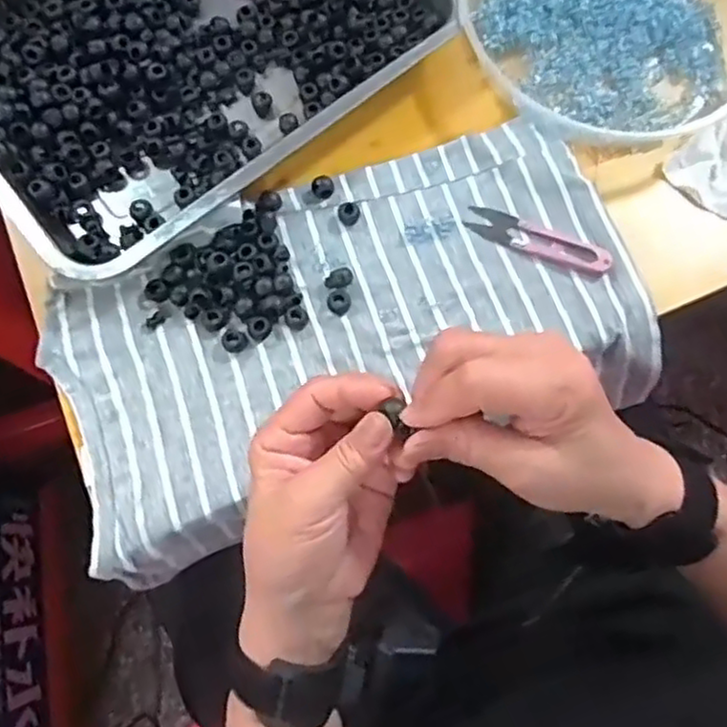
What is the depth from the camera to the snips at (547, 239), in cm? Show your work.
Edges: (468, 216), (611, 269)
Real size across the view ≈ 10.7 cm
Size in pixels = √((611 − 468)² + (269 − 216)²) = 153 px
Focal length ≈ 690 px
Depth = focal length × real size / size in pixels = 690 × 10.7 / 153 = 48.3 cm
